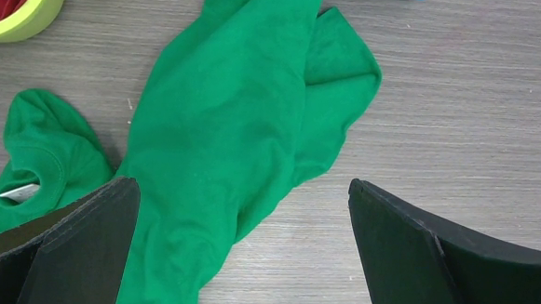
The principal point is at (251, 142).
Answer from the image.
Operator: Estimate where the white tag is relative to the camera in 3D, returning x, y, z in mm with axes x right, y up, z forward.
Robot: (-181, -42, 283)
